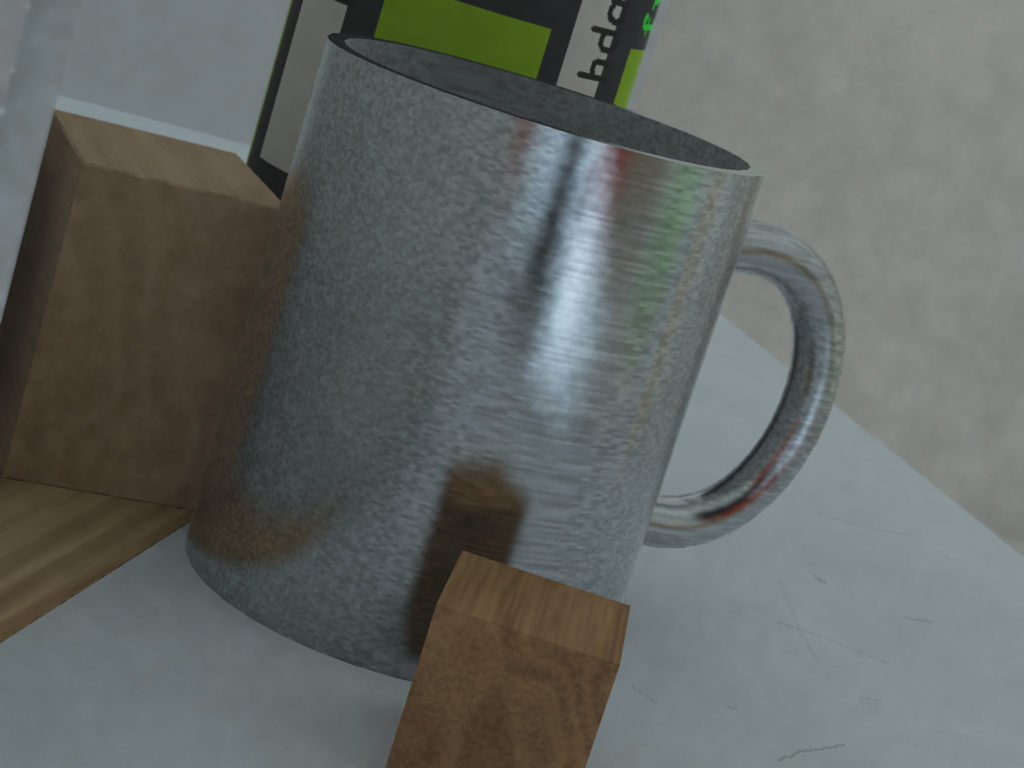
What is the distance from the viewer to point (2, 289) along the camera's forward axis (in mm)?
153

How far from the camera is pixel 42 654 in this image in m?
0.30

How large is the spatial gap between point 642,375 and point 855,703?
0.315 feet

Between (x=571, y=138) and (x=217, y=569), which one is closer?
(x=571, y=138)

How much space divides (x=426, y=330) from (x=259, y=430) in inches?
1.47

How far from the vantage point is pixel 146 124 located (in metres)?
0.79

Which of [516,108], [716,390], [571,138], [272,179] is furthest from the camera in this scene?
[716,390]

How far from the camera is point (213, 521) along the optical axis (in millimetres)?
348

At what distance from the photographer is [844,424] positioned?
64.0 centimetres

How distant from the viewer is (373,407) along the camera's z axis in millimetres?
325

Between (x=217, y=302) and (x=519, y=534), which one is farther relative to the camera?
(x=217, y=302)

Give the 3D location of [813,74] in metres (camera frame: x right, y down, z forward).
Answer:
(0.482, -0.495, 3.275)

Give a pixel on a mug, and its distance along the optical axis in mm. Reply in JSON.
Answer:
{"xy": [486, 350], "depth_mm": 320}

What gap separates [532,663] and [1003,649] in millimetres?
196

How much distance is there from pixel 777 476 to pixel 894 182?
2973 millimetres

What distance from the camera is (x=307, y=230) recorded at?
1.093 ft

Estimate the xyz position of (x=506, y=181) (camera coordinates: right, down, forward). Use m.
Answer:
(-0.001, -0.031, 0.314)

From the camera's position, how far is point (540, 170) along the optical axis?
0.31m
